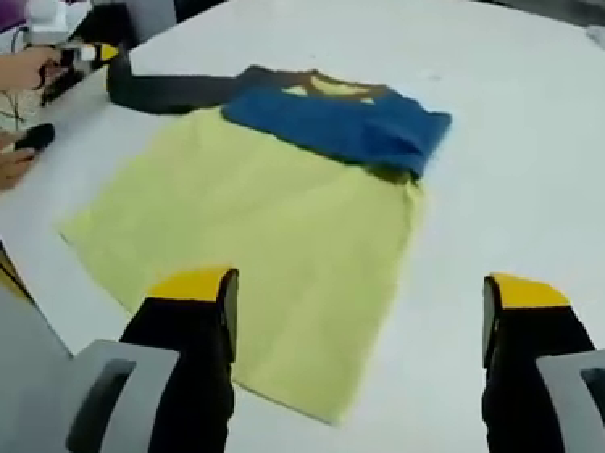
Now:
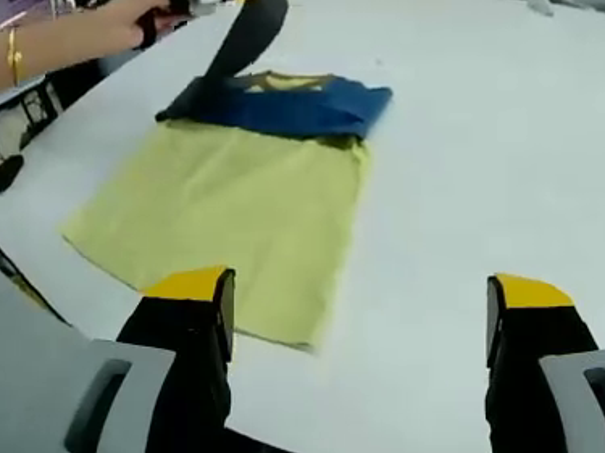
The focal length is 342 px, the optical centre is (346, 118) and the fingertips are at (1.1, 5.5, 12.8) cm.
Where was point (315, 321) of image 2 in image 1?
[344, 389]
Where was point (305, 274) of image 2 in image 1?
[338, 331]
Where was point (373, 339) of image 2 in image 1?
[407, 415]
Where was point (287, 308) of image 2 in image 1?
[315, 369]
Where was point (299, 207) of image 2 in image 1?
[338, 249]
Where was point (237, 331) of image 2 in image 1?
[255, 388]
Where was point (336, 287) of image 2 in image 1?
[371, 350]
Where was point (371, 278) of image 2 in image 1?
[413, 346]
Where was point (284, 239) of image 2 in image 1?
[318, 283]
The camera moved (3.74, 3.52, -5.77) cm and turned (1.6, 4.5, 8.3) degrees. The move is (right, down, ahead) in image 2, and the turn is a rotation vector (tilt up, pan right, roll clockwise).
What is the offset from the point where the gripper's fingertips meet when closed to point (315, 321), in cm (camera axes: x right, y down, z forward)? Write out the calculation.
Match in image 1: (344, 389)
Lens distortion: too large to triangulate
Depth: about 24.3 cm
Right of the camera: about -2.5 cm
Down from the camera: about 16.6 cm
Offset = (right, down, depth) - fingertips = (-2.5, 16.6, 24.3) - (1.1, 5.5, 12.8) = (-3.6, 11.1, 11.5) cm
Between the fingers? no
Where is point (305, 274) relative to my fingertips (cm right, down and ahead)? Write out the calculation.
Match in image 1: (338, 331)
Lens distortion: too large to triangulate
Depth: about 28.2 cm
Right of the camera: about -3.7 cm
Down from the camera: about 14.1 cm
Offset = (right, down, depth) - fingertips = (-3.7, 14.1, 28.2) - (1.1, 5.5, 12.8) = (-4.8, 8.6, 15.4) cm
Between the fingers? no
